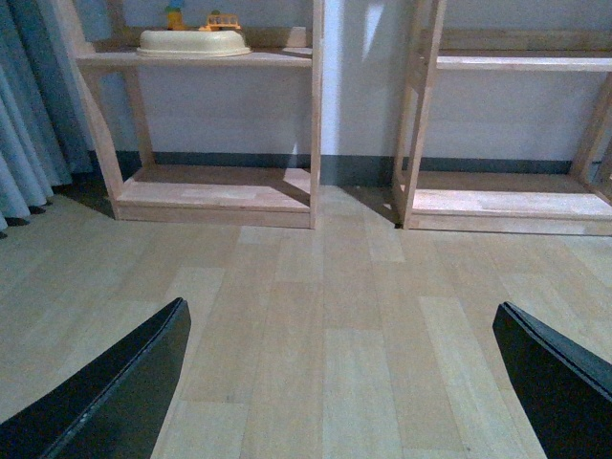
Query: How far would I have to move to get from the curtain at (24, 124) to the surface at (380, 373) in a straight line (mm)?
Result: about 1173 mm
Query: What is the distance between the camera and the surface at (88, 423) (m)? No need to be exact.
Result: about 0.06 m
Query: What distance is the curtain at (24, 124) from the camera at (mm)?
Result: about 1089 mm
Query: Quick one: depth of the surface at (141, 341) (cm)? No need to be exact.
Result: about 8 cm
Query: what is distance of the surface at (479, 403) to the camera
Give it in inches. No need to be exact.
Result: about 25 in
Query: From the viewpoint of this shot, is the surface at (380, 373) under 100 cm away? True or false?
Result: true
